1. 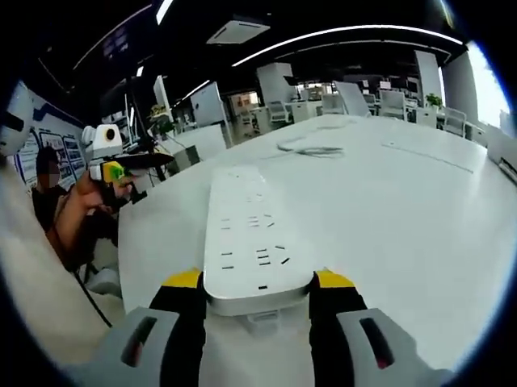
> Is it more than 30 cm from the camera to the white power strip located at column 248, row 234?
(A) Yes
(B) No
(B)
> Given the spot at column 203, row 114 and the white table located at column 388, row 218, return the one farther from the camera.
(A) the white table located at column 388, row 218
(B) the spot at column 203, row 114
(B)
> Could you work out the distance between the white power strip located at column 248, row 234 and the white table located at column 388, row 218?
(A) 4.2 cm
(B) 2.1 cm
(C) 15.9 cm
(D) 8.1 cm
(C)
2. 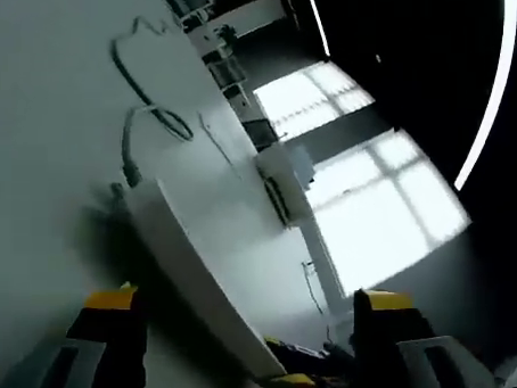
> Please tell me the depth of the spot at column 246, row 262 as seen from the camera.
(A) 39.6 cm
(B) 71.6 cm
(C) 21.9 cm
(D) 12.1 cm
(A)
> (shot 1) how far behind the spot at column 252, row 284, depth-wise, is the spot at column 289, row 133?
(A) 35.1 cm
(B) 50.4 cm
(B)
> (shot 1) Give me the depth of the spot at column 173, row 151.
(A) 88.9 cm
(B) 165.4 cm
(B)
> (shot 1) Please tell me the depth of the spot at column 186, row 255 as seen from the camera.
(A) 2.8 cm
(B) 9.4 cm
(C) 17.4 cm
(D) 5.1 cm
(C)
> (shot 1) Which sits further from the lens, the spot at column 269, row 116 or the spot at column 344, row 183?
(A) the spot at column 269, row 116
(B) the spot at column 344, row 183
(A)
